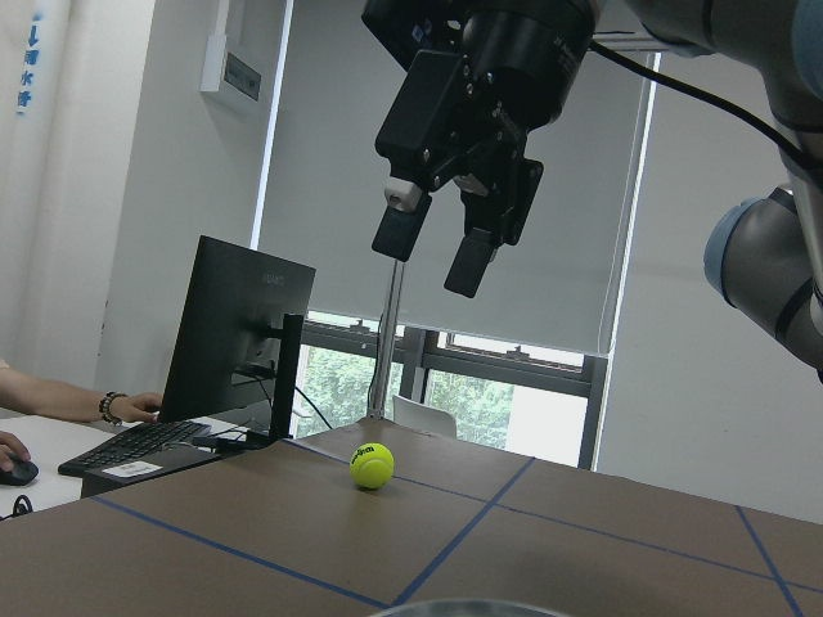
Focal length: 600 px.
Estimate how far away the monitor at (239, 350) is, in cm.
115.9
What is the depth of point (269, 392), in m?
1.297
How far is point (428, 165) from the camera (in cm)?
29.1
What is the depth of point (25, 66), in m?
2.080
